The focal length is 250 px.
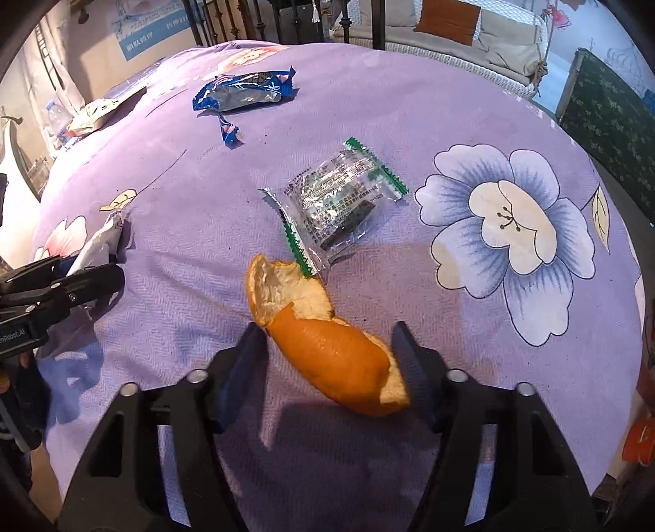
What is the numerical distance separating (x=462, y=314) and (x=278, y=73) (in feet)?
0.884

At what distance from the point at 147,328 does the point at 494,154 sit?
0.254m

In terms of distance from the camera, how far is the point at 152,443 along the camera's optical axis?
0.052 m

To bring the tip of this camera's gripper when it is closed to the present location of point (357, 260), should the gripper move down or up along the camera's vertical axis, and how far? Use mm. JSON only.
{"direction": "up", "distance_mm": 40}

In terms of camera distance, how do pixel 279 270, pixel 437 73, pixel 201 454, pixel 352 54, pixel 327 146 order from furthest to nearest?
pixel 352 54
pixel 437 73
pixel 327 146
pixel 279 270
pixel 201 454

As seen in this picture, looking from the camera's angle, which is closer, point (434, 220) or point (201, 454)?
point (201, 454)

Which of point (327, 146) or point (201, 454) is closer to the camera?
point (201, 454)

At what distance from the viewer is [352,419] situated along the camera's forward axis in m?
0.097

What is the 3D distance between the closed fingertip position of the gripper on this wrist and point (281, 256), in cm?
5.0

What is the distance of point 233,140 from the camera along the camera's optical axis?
0.625ft

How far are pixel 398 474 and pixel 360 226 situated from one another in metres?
0.134

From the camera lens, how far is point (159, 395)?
0.066 m

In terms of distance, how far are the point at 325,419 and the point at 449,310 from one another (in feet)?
0.267

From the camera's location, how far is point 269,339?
0.113m

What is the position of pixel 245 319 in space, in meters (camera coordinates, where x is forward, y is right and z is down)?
(0.116, -0.041, 0.026)

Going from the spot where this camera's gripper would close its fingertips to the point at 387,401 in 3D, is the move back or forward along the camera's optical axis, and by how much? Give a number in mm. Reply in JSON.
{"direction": "back", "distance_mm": 38}

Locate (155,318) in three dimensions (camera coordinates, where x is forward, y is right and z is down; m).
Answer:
(0.111, -0.094, 0.028)

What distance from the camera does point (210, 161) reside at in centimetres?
18.1

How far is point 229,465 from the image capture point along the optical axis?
8.4 cm

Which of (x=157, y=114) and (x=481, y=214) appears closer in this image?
(x=481, y=214)

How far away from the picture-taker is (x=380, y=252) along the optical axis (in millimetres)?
138

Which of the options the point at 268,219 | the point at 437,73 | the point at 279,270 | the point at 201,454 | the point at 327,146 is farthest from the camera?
the point at 437,73

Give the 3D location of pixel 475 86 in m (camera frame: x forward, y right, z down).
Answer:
(0.179, 0.153, -0.188)

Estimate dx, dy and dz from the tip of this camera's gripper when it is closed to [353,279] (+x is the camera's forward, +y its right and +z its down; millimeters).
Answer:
(3, 11, -30)

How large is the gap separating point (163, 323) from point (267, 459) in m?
0.086

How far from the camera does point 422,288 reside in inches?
4.99
